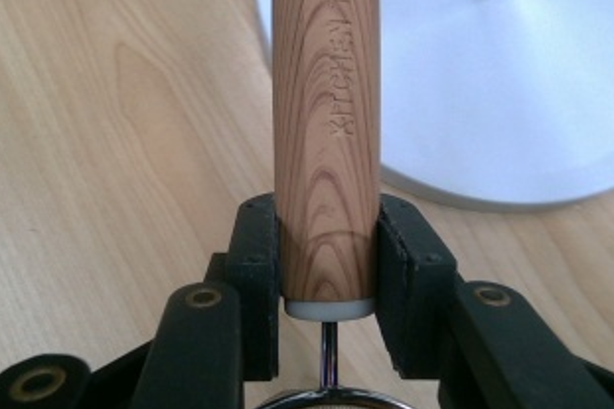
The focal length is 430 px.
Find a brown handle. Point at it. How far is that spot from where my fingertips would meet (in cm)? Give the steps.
Where the fingertips would meet: at (332, 242), depth ~ 11.2 cm
Brown handle: at (324, 8), depth ~ 8.6 cm
Forward = object depth - fingertip depth = 8.6 - 11.2 = -2.6 cm
Right of the fingertips ~ -0.4 cm
Down from the fingertips ~ -4.8 cm
Distance = sqrt(forward**2 + right**2 + down**2) = sqrt((-2.6)**2 + (-0.4)**2 + (-4.8)**2) = 5.5 cm
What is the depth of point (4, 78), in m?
0.180
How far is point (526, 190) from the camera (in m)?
0.164
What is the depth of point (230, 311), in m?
0.069
